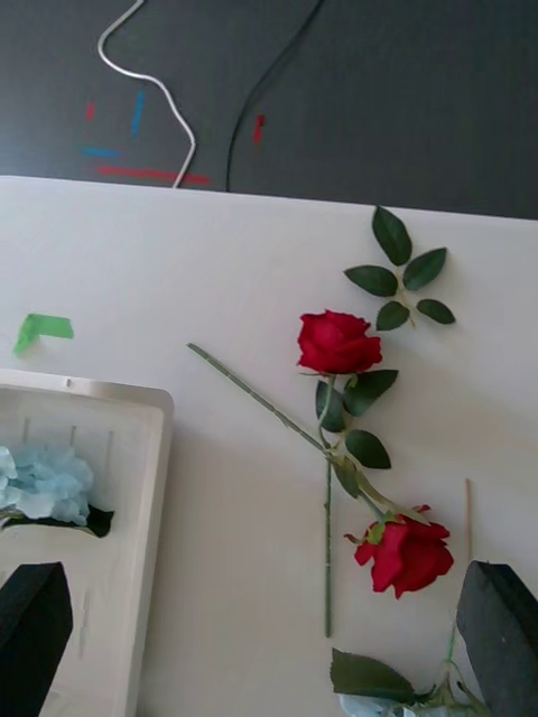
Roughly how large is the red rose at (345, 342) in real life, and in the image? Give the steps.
Real size ≈ 7.7 cm
Endpoints: (298, 342), (379, 342)
Size in pixels = 379 − 298 = 81 px
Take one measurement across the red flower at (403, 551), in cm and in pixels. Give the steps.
Real size ≈ 6.5 cm
Endpoints: (393, 522), (418, 589)
Size in pixels = √((418 − 393)² + (589 − 522)²) = 72 px
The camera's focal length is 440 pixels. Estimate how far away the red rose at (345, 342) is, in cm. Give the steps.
Depth = focal length × real size / size in pixels = 440 × 7.7 / 81 = 41.8 cm
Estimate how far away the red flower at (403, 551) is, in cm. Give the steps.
Depth = focal length × real size / size in pixels = 440 × 6.5 / 72 = 39.7 cm
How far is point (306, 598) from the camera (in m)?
0.462
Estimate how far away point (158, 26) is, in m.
1.359
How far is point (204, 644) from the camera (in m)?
0.472
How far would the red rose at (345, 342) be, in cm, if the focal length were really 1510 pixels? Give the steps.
Depth = focal length × real size / size in pixels = 1510 × 7.7 / 81 = 143.5 cm
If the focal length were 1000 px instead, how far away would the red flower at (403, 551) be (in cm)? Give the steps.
Depth = focal length × real size / size in pixels = 1000 × 6.5 / 72 = 90.3 cm
